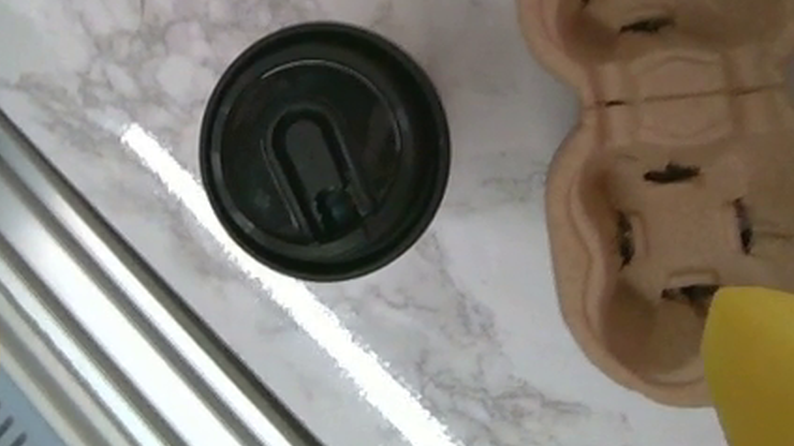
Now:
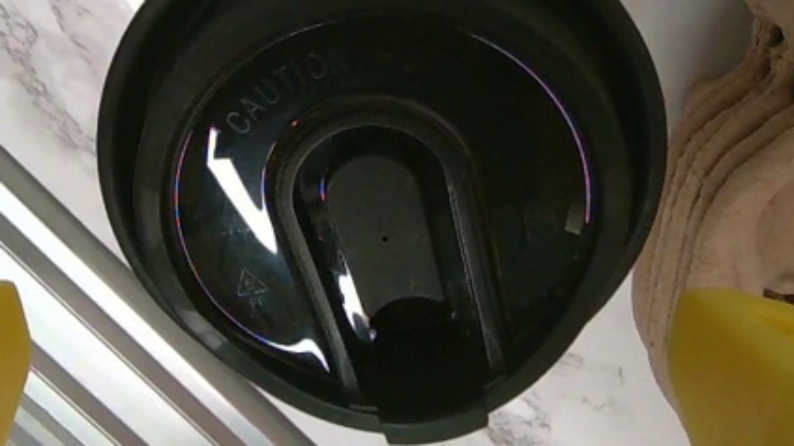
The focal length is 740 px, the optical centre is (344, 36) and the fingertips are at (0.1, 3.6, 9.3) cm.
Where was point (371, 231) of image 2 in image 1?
[307, 155]
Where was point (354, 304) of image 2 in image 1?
[305, 193]
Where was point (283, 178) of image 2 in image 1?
[266, 139]
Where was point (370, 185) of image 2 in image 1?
[304, 134]
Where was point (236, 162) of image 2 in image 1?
[249, 136]
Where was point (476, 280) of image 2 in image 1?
[353, 169]
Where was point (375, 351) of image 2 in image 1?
[317, 216]
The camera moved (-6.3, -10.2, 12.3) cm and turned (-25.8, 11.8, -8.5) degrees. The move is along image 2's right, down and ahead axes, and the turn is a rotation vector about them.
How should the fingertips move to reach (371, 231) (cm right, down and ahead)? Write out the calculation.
Match in image 1: (307, 155)
Lens distortion: small
Corrected for the turn = (307, 155) rotated by (25.8, -11.8, 8.5) degrees = (152, -207)
Shift in y = -207 - 231 = -438 px
Pixels from centre = -207 - 36 = -243 px
Depth = (focal length * move down - pixels from centre * move ahead) / shift = (740 * (-10.2) - (-243) * 12.3) / (-438) = (-7548 - (-2988.9)) / (-438) = -4559.1 / (-438) = 10.4 cm
Right of the camera = (x - centre x) * depth / focal length = (371 - 344) * 10.4 / 740 = 0.4 cm
Down from the camera = (y - centre y) * depth / focal length = (231 - 36) * 10.4 / 740 = 2.7 cm
From the fingertips = (right, down, depth) - fingertips = (0.4, 2.7, 10.4) - (0.1, 3.6, 9.3) = (0.3, -0.9, 1.1) cm
Between the fingers? maybe
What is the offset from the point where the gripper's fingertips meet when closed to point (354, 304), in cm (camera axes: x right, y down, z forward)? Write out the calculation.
Match in image 1: (305, 193)
Lens distortion: small
Corrected for the turn = (305, 193) rotated by (25.8, -11.8, 8.5) degrees = (147, -167)
Shift in y = -167 - 304 = -471 px
Pixels from centre = -167 - 36 = -203 px
Depth = (focal length * move down - pixels from centre * move ahead) / shift = (740 * (-10.2) - (-203) * 12.3) / (-471) = (-7548 - (-2496.9)) / (-471) = -5051.1 / (-471) = 10.7 cm
Right of the camera = (x - centre x) * depth / focal length = (354 - 344) * 10.7 / 740 = 0.1 cm
Down from the camera = (y - centre y) * depth / focal length = (304 - 36) * 10.7 / 740 = 3.9 cm
From the fingertips = (right, down, depth) - fingertips = (0.1, 3.9, 10.7) - (0.1, 3.6, 9.3) = (0.0, 0.3, 1.4) cm
Between the fingers? maybe
